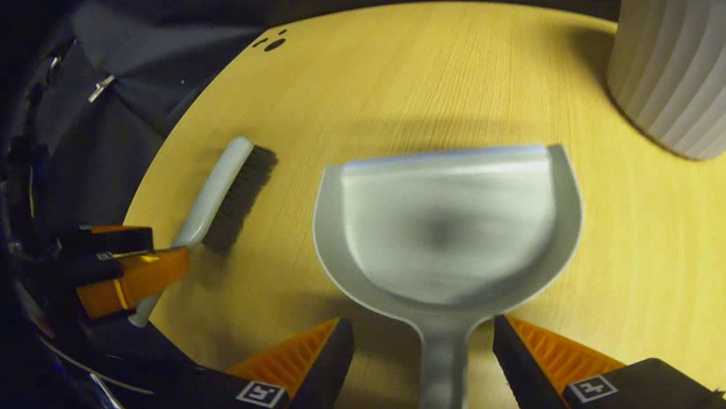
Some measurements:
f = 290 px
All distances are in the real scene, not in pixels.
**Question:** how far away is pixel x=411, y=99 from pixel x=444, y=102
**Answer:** 3.8 centimetres

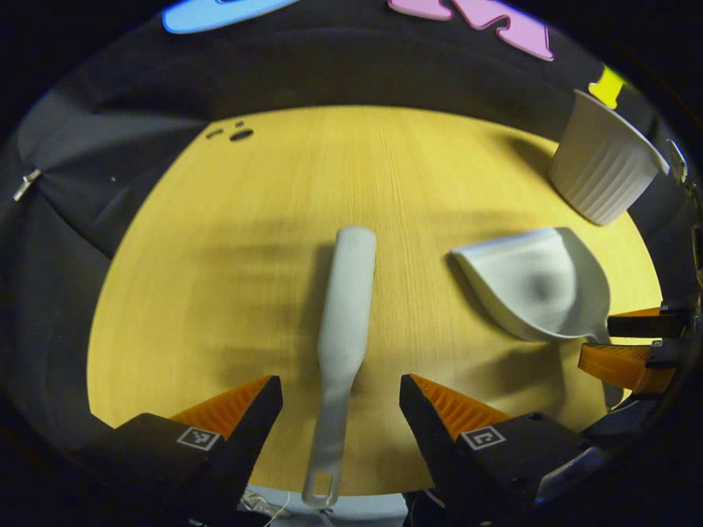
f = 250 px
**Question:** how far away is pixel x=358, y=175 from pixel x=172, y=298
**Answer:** 27.9 centimetres

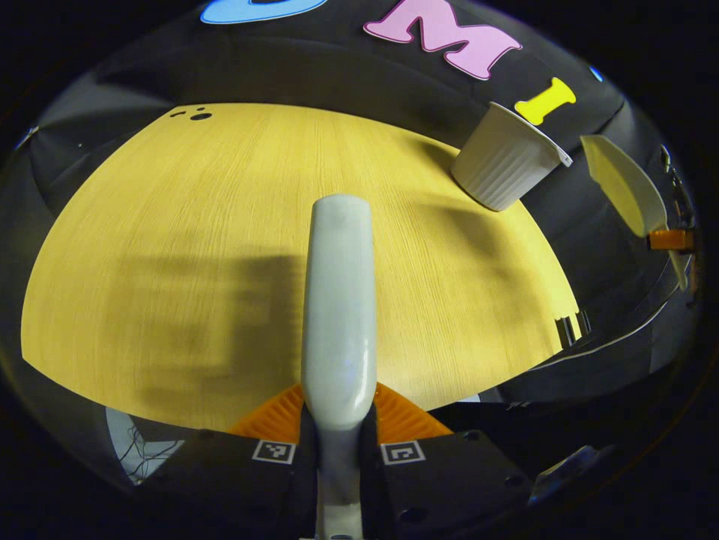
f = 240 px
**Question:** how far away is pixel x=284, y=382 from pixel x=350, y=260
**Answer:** 13.0 centimetres

